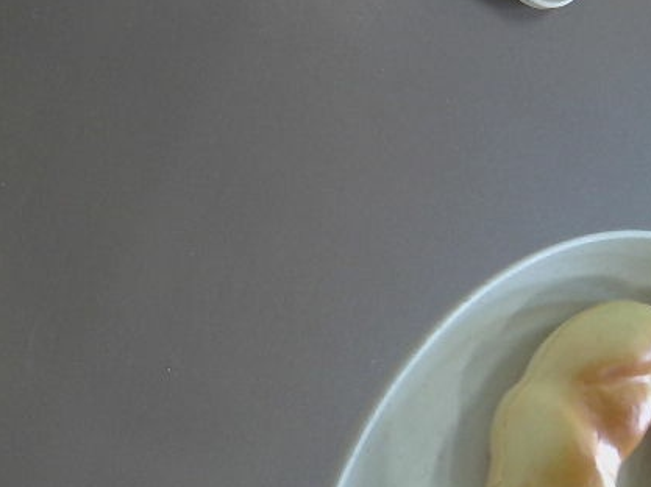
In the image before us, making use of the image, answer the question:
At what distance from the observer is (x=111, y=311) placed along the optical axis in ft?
1.038

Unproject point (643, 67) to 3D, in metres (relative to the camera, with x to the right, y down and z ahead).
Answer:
(0.200, -0.111, 0.460)

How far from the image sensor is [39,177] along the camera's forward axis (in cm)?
30.4

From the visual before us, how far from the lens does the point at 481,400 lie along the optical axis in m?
0.192

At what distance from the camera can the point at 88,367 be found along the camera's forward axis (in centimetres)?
31.2

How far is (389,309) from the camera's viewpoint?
37.7cm

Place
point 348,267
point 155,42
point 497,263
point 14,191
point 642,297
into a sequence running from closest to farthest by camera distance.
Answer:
point 642,297
point 14,191
point 155,42
point 348,267
point 497,263

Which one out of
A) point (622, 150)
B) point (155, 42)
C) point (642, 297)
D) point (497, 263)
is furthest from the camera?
point (622, 150)

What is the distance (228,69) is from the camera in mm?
340

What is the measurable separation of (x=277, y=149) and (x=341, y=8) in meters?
0.081

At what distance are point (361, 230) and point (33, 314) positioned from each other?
0.526 ft

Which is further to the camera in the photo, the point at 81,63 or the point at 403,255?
the point at 403,255

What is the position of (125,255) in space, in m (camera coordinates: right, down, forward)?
(-0.088, 0.005, 0.319)

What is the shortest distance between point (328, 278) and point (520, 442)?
18.6 centimetres

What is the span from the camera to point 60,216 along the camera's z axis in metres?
0.307

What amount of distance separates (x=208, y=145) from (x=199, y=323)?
0.082 metres

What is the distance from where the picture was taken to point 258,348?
1.135 ft

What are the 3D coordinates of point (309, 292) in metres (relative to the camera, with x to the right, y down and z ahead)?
(-0.008, 0.024, 0.358)

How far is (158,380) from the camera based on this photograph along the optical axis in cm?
32.5

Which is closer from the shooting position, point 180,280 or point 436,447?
point 436,447

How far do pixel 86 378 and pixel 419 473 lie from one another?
178 mm

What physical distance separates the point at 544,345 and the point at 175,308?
183 mm

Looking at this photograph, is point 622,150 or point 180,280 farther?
point 622,150
